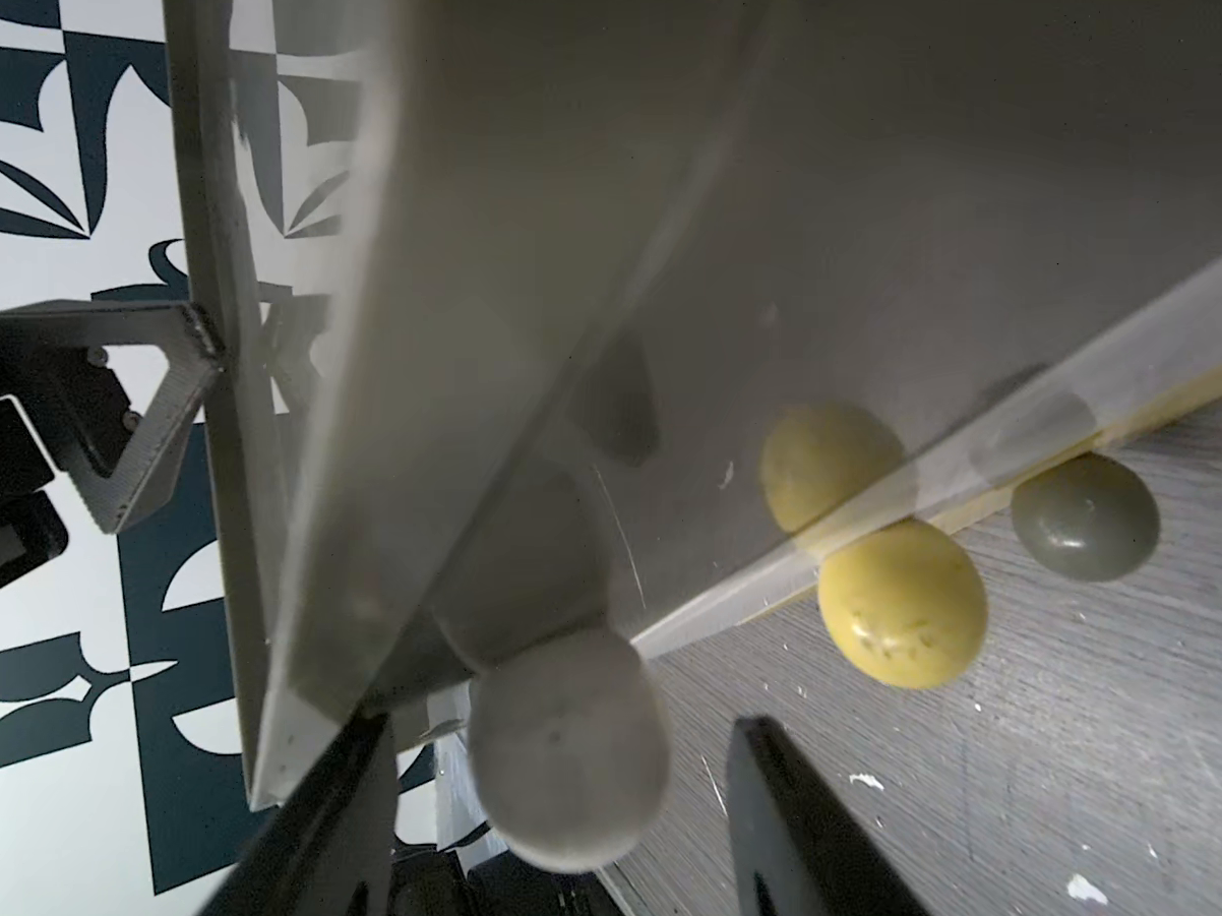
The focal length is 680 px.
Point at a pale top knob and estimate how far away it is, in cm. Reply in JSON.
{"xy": [565, 761], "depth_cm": 8.5}
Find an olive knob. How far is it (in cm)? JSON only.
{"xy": [1085, 515], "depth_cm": 15.7}
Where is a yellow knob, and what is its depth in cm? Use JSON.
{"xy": [901, 605], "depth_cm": 12.4}
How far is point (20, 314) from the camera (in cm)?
18.7
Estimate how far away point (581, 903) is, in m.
0.494
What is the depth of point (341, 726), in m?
0.088
